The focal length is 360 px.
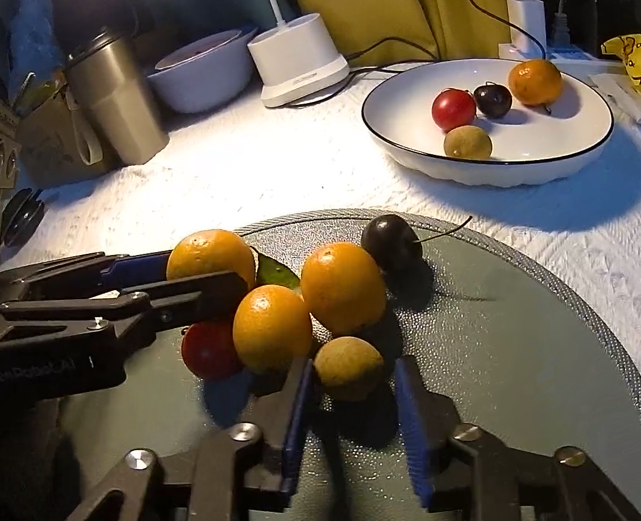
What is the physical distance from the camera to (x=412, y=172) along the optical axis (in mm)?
215

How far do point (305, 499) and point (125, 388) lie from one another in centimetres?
11.7

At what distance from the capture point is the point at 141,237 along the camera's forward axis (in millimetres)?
260

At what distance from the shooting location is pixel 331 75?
0.332 m

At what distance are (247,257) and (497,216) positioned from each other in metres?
0.129

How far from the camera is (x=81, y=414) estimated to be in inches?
6.23

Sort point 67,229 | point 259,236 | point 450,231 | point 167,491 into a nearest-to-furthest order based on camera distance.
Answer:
point 167,491 < point 450,231 < point 259,236 < point 67,229

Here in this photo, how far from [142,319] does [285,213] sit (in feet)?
0.412

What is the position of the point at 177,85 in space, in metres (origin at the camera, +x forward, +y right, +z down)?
(0.355, -0.171, -0.203)

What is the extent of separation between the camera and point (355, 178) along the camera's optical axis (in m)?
0.228

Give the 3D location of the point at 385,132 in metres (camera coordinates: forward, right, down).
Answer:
(0.228, 0.043, -0.088)

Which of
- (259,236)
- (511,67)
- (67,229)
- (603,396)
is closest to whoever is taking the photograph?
(603,396)

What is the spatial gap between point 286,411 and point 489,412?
0.072 meters

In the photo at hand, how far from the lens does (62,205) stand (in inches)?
15.14

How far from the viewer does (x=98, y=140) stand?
341 millimetres

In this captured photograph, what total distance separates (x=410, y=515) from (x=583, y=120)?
261 mm

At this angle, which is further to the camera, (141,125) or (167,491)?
(141,125)

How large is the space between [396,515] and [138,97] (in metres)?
0.415

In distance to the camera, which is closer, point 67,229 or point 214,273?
point 214,273

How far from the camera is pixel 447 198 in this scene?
0.191 meters

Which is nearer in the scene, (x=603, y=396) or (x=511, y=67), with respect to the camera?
(x=603, y=396)

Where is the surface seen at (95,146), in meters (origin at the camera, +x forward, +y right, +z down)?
(0.339, -0.266, -0.134)

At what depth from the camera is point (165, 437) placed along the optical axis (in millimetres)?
137
